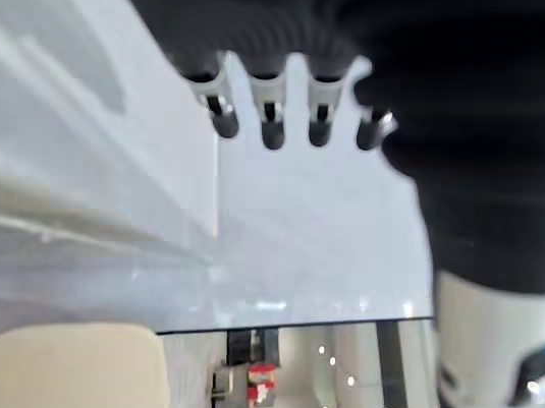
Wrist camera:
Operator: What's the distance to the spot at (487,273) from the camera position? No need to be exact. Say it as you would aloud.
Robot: Two inches
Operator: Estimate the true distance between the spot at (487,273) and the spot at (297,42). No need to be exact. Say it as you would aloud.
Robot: Three inches
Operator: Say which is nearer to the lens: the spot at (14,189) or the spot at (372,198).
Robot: The spot at (14,189)
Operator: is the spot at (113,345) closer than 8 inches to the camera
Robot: No
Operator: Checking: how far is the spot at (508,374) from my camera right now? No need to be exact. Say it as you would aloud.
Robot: Three inches
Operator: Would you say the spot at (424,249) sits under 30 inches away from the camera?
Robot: Yes
